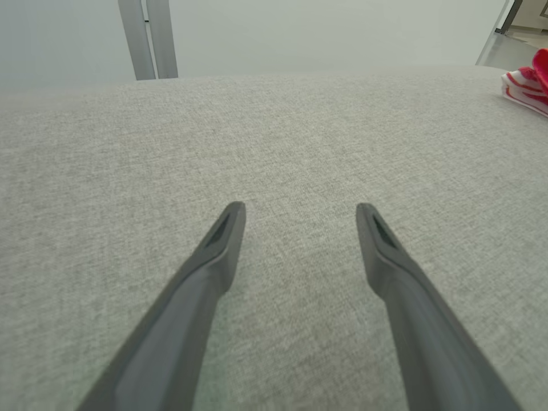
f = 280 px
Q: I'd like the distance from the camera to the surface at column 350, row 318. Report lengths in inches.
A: It's roughly 3.8 in from the lens.
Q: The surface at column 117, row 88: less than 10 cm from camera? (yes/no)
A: No
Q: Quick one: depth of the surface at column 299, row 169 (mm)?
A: Roughly 154 mm from the viewpoint.
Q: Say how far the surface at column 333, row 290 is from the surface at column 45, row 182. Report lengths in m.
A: About 0.139 m, straight-line.
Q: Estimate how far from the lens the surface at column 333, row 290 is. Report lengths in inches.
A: It's 4.1 in away.
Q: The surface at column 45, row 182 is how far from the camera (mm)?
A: Maybe 133 mm.
